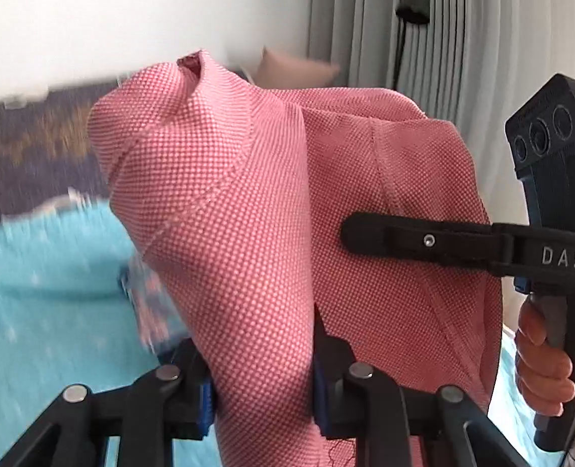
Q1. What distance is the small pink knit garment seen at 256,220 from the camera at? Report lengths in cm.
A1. 8.6 centimetres

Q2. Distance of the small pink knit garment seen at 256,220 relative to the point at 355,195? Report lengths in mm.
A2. 62 millimetres

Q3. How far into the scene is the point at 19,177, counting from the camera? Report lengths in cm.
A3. 61.4 centimetres

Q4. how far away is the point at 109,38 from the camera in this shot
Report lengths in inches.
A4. 33.2 inches

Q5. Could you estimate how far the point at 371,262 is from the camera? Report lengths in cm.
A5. 12.7 centimetres

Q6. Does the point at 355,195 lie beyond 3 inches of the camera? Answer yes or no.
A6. yes

